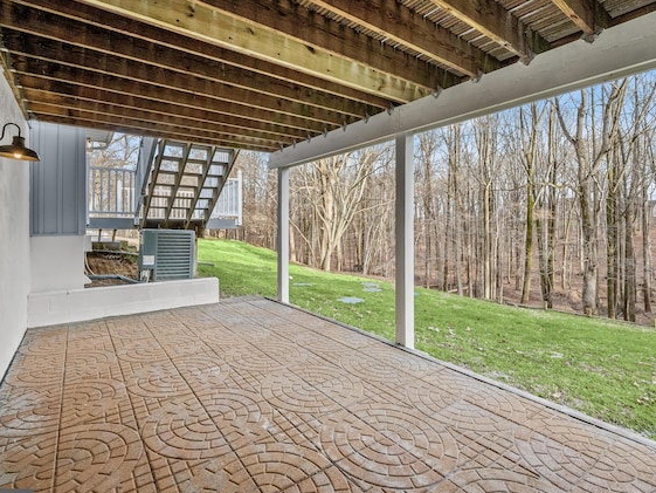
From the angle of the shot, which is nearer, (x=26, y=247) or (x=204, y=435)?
(x=204, y=435)

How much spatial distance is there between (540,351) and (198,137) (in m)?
5.83

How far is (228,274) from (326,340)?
6.20 metres

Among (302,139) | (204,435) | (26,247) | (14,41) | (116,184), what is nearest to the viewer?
(204,435)

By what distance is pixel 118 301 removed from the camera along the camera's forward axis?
5.12 metres

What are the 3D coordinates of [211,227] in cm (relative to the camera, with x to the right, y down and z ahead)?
(-268, -43, 789)

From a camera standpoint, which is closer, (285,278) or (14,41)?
(14,41)

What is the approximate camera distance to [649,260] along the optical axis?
283 inches

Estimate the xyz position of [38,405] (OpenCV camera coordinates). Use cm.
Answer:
(-217, 118, 257)

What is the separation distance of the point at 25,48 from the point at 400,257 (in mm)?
3944

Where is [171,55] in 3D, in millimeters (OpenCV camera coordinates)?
(-1372, -1668, 2966)

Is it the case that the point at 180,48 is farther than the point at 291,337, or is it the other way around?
the point at 291,337

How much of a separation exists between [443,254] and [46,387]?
11.1 meters

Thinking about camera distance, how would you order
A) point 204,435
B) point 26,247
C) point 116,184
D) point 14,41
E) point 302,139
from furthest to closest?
point 116,184
point 302,139
point 26,247
point 14,41
point 204,435

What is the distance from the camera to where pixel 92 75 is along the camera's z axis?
3290 mm

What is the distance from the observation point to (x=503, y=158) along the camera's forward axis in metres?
9.78

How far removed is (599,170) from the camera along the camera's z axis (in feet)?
25.5

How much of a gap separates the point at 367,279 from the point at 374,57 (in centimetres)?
916

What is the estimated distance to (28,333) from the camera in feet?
13.9

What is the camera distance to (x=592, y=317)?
741 centimetres

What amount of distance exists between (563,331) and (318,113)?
5334 mm

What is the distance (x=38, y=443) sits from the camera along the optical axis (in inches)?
83.3

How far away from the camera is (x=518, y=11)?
247 centimetres
